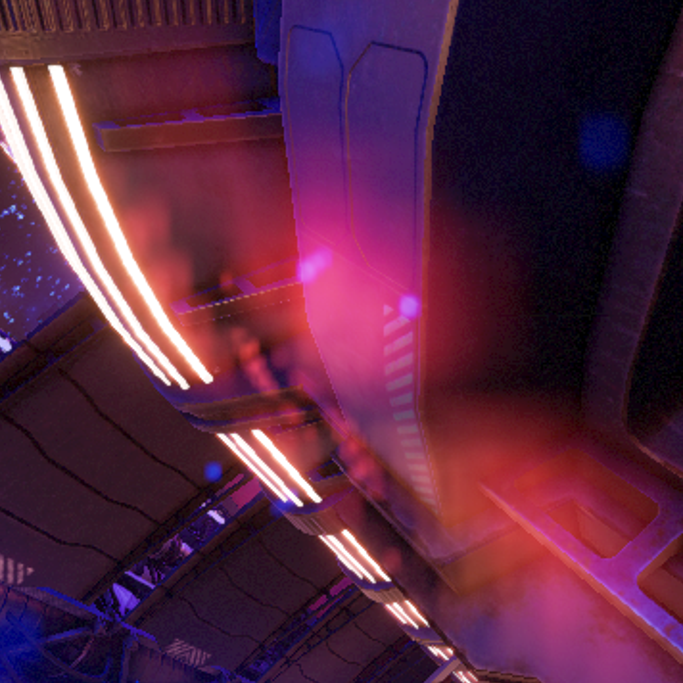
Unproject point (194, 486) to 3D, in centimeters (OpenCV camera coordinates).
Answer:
(-233, 231, 934)

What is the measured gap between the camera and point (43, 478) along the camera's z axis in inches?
302

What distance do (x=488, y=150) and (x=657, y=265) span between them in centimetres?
57

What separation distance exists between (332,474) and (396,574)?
1.62 meters

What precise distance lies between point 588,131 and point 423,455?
1097 mm

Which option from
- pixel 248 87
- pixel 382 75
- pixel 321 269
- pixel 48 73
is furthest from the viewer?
pixel 248 87

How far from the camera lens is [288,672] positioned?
1392 cm

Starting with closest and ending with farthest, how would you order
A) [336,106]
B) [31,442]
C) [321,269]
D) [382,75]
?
[382,75], [336,106], [321,269], [31,442]

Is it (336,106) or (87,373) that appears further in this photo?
(87,373)

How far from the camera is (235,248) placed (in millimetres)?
3034

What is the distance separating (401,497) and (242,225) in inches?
57.9

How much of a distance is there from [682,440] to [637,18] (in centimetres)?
123

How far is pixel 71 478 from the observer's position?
793 centimetres

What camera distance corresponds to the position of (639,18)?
4.76 feet

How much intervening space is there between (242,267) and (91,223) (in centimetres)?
74

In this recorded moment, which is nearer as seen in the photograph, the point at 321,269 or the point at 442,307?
the point at 442,307

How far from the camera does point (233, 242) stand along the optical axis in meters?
3.01

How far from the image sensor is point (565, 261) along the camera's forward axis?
176cm

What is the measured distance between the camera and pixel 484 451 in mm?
2147

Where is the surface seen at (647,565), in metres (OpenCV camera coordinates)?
(0.92, 0.69, 1.88)

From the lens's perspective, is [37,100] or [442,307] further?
[37,100]

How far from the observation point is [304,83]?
5.76 ft

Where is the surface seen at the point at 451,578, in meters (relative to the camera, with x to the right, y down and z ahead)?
(0.43, 0.95, 2.40)
